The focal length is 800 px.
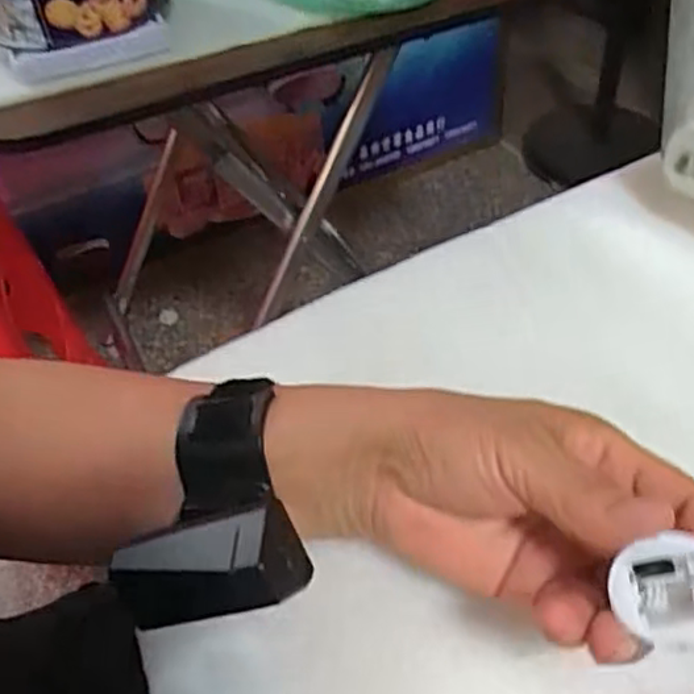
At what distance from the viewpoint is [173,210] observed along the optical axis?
5.083 ft

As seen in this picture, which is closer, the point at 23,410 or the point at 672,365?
the point at 23,410

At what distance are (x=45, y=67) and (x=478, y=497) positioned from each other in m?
0.594

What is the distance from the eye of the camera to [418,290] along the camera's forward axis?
16.76 inches

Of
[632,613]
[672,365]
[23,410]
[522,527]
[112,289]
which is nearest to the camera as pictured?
[632,613]

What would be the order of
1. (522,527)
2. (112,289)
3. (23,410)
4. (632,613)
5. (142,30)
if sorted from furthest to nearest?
(112,289), (142,30), (23,410), (522,527), (632,613)

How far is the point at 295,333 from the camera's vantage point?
412 millimetres

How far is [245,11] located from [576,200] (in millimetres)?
472

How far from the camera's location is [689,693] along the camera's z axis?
0.288m

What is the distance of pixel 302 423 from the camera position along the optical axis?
12.41 inches

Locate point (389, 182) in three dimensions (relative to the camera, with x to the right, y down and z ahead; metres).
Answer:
(0.094, -0.369, 1.764)

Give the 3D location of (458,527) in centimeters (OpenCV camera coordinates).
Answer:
(4.0, 6.5, 29.0)

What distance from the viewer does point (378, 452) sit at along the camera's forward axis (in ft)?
0.968

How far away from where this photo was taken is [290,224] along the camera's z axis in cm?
95.1

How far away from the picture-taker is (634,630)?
0.773ft

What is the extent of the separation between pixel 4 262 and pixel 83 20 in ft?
2.031

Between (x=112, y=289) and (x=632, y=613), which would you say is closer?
(x=632, y=613)

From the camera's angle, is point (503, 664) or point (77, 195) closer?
point (503, 664)

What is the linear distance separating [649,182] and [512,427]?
0.223 meters

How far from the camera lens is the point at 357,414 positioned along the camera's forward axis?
31.0 cm

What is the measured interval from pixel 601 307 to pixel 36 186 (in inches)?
54.14

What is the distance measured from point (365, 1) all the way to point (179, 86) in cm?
19.3

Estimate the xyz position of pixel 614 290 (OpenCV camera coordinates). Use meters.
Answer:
(0.143, -0.030, 0.423)
